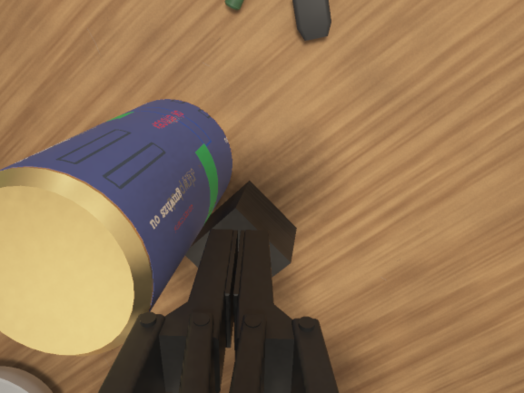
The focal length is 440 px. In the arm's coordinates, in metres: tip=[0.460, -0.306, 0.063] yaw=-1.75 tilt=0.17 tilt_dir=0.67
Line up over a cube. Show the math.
Cube: pixel (250, 216)
Spot straight below the gripper: (265, 188)
Offset right in the image ≈ -0.003 m
Offset up in the image ≈ -0.003 m
Image right, in the arm's axes = (cos(yaw), sin(yaw)) = (cos(-1.75), sin(-1.75)) = (-0.178, -0.984)
Image up, in the arm's axes = (-sin(yaw), cos(yaw)) = (0.984, -0.178)
Move = offset right × image right + offset up × image up = -0.003 × (-0.178, -0.984) + (-0.003) × (0.984, -0.178) = (-0.002, 0.003) m
Target = tip + move = (0.460, -0.306) + (-0.002, 0.003) = (0.458, -0.303) m
Length of the move = √((-0.002)² + 0.003²) = 0.004 m
Lined up already (within 0.02 m)? 0.004 < 0.02, so yes
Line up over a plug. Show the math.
Plug: pixel (311, 4)
Spot straight below the gripper: (265, 188)
Offset right in the image ≈ 0.020 m
Offset up in the image ≈ 0.095 m
Image right, in the arm's axes = (cos(yaw), sin(yaw)) = (cos(-1.75), sin(-1.75)) = (-0.178, -0.984)
Image up, in the arm's axes = (-sin(yaw), cos(yaw)) = (0.984, -0.178)
Move = offset right × image right + offset up × image up = 0.020 × (-0.178, -0.984) + 0.095 × (0.984, -0.178) = (0.090, -0.037) m
Target = tip + move = (0.460, -0.306) + (0.090, -0.037) = (0.550, -0.343) m
Length of the move = √(0.090² + (-0.037)²) = 0.097 m
Lined up already (within 0.02 m)? 0.097 ≥ 0.02, so no
